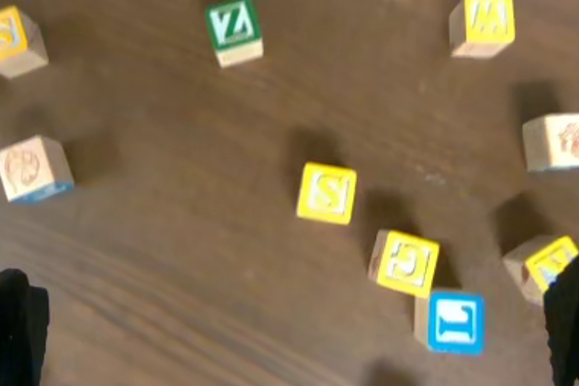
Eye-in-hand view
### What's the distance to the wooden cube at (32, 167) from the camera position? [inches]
11.4 inches

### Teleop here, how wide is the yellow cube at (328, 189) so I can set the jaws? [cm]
3.2 centimeters

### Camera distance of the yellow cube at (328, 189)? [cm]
28.8 centimeters

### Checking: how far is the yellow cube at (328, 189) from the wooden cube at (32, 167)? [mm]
174 millimeters

